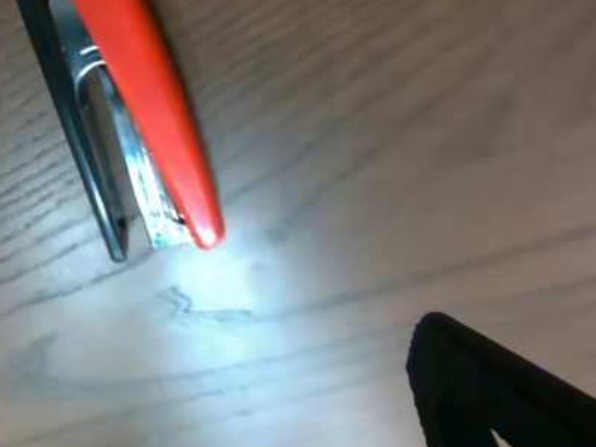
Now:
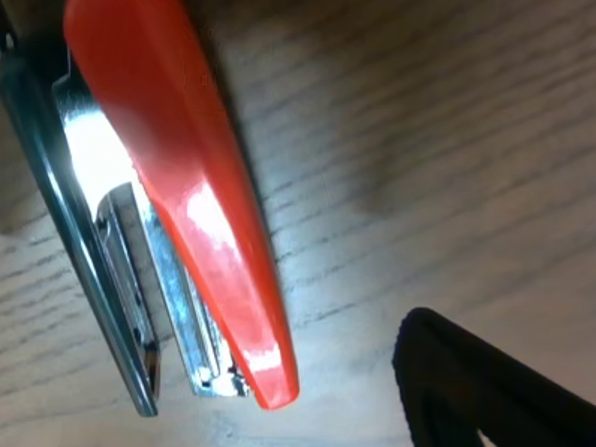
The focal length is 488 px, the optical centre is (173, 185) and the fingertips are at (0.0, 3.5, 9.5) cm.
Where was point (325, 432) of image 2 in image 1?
[259, 301]
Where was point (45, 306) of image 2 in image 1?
[43, 193]
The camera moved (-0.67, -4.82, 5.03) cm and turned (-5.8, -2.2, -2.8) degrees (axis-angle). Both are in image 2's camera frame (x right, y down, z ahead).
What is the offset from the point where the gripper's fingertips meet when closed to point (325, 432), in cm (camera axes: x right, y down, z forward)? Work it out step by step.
Match in image 1: (259, 301)
Lens distortion: small
With the camera's turn undone = (259, 301) rotated by (5.8, 2.2, 2.8) degrees = (272, 255)
Parallax in y = 255 − 432 = -177 px
Pixels from centre = 255 − 185 = 70 px
Depth = (focal length × move down − pixels from centre × move ahead) ÷ parallax = (488 × (-4.82) − 70 × 5.03) ÷ (-177) = (-2352.16 − 352.1) ÷ (-177) = -2704.26 ÷ (-177) = 15.3 cm
Right of the camera = (x − centre x) × depth ÷ focal length = (325 − 173) × 15.3 ÷ 488 = 4.8 cm
Down from the camera = (y − centre y) × depth ÷ focal length = (432 − 185) × 15.3 ÷ 488 = 7.7 cm
From the fingertips = (right, down, depth) − fingertips = (4.8, 7.7, 15.3) − (0.0, 3.5, 9.5) = (4.8, 4.2, 5.8) cm
Between the fingers? no
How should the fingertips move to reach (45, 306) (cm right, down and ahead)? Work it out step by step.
Match in image 1: (43, 193)
Lens distortion: small
With the camera's turn undone = (43, 193) rotated by (5.8, 2.2, 2.8) degrees = (63, 138)
Parallax in y = 138 − 306 = -168 px
Pixels from centre = 138 − 185 = -47 px
Depth = (focal length × move down − pixels from centre × move ahead) ÷ parallax = (488 × (-4.82) − (-47) × 5.03) ÷ (-168) = (-2352.16 − (-236.41)) ÷ (-168) = -2115.75 ÷ (-168) = 12.6 cm
Right of the camera = (x − centre x) × depth ÷ focal length = (45 − 173) × 12.6 ÷ 488 = -3.3 cm
Down from the camera = (y − centre y) × depth ÷ focal length = (306 − 185) × 12.6 ÷ 488 = 3.1 cm
From the fingertips = (right, down, depth) − fingertips = (-3.3, 3.1, 12.6) − (0.0, 3.5, 9.5) = (-3.3, -0.4, 3.1) cm
Between the fingers? no
